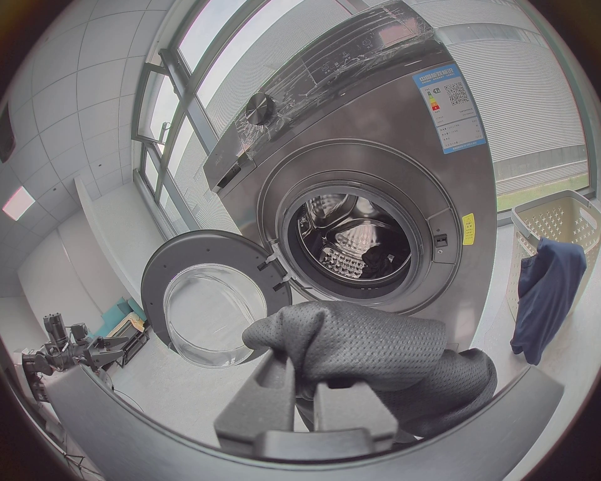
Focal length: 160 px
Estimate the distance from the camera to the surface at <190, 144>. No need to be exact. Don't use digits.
one thousand four hundred twenty-six millimetres

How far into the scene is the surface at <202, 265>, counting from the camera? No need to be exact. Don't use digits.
three hundred seventy-one millimetres

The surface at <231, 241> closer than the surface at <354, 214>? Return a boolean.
true

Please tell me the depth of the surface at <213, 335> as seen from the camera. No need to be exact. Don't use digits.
four hundred two millimetres

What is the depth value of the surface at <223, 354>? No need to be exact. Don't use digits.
three hundred ninety-seven millimetres

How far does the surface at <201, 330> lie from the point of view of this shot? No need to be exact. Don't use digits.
three hundred eighty-nine millimetres

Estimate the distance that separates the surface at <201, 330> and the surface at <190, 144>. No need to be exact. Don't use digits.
one thousand nine hundred twenty-seven millimetres

